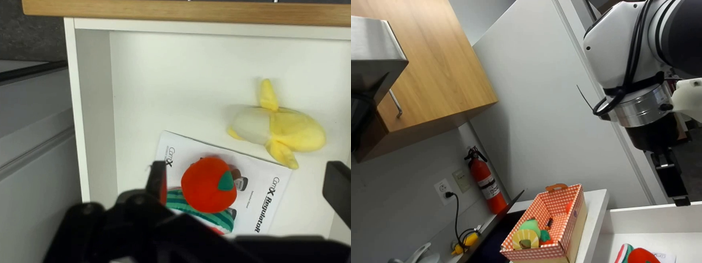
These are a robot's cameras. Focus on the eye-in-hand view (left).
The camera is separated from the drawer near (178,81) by 45.1 cm.
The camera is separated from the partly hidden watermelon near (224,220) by 45.6 cm.
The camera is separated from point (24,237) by 49.3 cm.
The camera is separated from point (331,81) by 39.6 cm.
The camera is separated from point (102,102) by 45.8 cm.
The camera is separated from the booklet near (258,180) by 46.8 cm.
